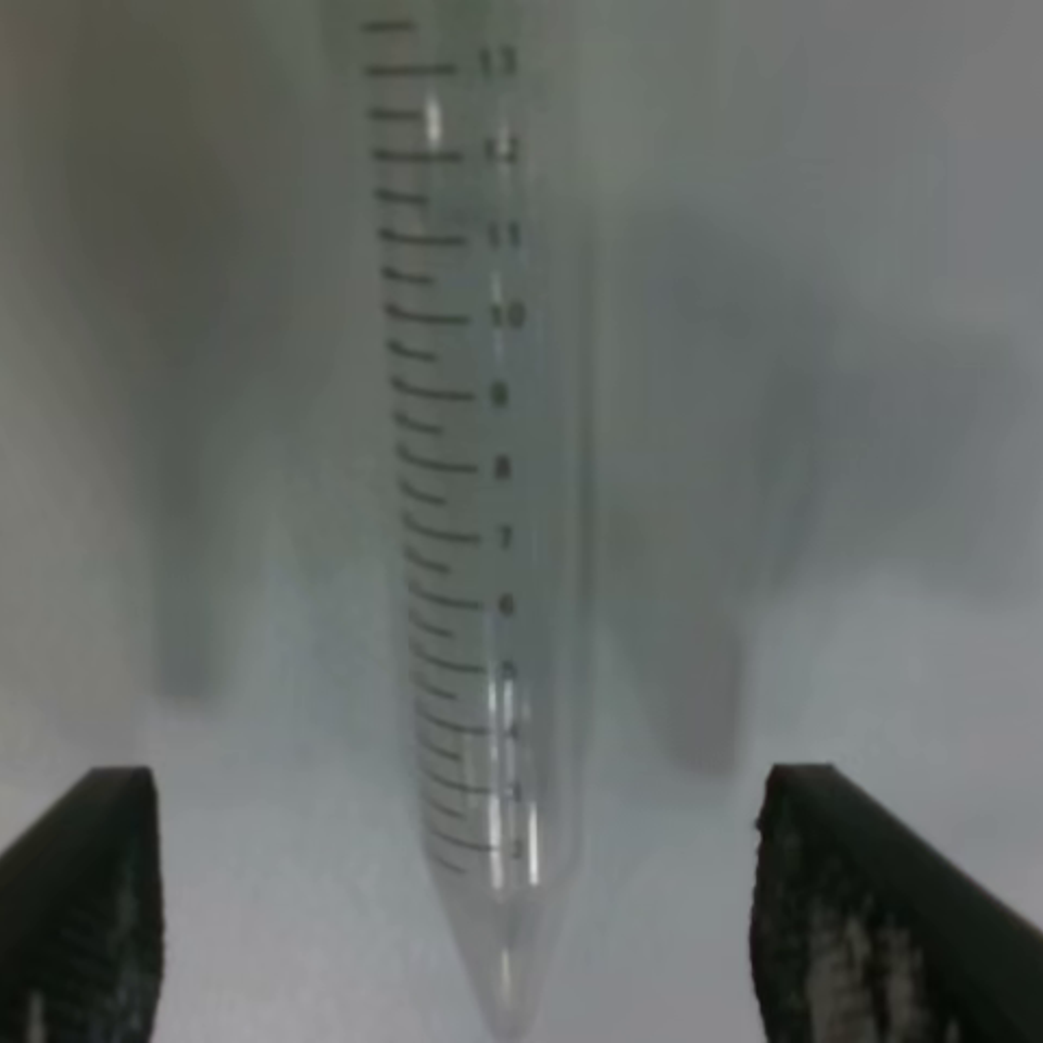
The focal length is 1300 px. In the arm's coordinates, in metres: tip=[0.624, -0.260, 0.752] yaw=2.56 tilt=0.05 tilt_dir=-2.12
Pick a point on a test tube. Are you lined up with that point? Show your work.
Test tube: pixel (474, 544)
Going straight down, the gripper lands at: (448, 762)
Error right in the image ≈ 0.002 m
Error up in the image ≈ 0.024 m
Image right, in the arm's axes = (cos(yaw), sin(yaw)) = (cos(2.56), sin(2.56)) = (-0.836, 0.549)
Image up, in the arm's axes = (-sin(yaw), cos(yaw)) = (-0.549, -0.836)
Move = error right × image right + error up × image up = 0.002 × (-0.836, 0.549) + 0.024 × (-0.549, -0.836) = (-0.015, -0.019) m
Goal = tip + move = (0.624, -0.260) + (-0.015, -0.019) = (0.609, -0.279) m
Length of the move = √((-0.015)² + (-0.019)²) = 0.024 m
Lined up (within 0.02 m)? 0.024 ≥ 0.02, so no
